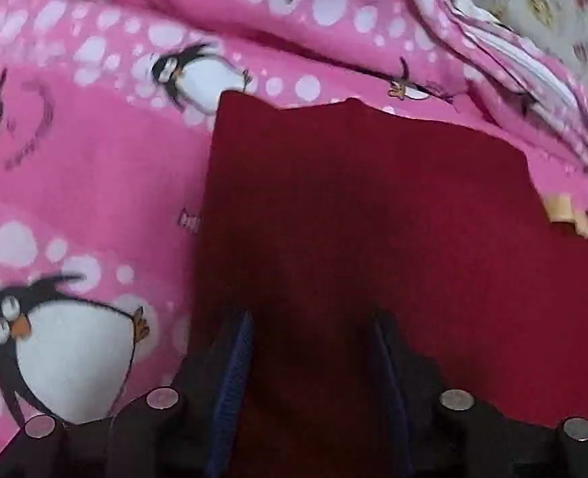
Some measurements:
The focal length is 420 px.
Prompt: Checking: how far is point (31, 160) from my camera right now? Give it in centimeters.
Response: 13.6 centimeters.

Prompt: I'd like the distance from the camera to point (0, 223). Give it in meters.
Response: Close to 0.119 meters.

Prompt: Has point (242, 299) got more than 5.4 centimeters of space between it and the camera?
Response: yes

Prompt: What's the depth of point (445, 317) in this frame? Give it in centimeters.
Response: It's about 13.3 centimeters away.

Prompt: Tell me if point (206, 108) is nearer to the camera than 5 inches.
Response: no

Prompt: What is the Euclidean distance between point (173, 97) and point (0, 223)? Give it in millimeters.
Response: 99 millimeters

